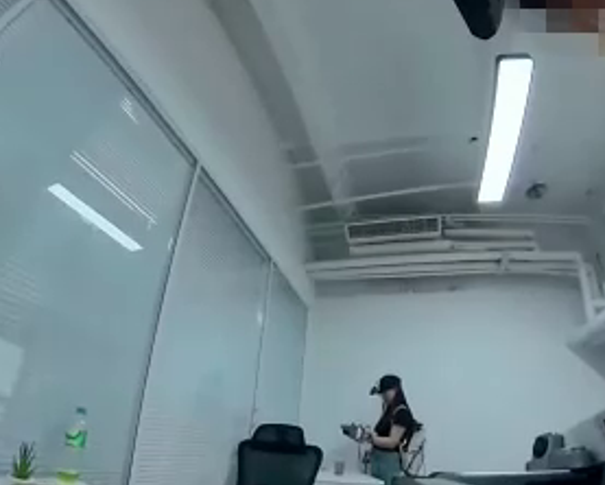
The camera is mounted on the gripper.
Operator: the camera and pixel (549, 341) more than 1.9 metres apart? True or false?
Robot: true
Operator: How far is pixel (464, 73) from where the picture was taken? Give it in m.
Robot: 2.316 metres
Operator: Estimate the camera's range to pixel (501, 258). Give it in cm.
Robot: 306.4 centimetres
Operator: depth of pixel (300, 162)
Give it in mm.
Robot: 3321 millimetres
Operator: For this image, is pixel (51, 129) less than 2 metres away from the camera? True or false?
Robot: true
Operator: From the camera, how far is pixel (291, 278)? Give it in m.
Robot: 3.086 metres
